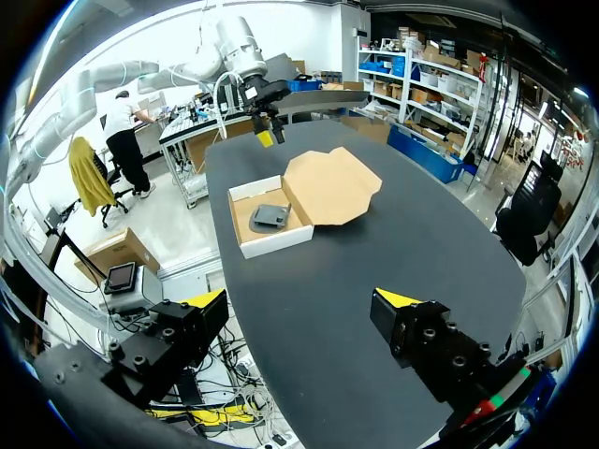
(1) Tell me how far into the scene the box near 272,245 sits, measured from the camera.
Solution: Roughly 0.37 m.
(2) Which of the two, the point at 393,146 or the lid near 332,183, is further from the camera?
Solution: The point at 393,146.
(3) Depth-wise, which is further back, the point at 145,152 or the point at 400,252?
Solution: The point at 145,152.
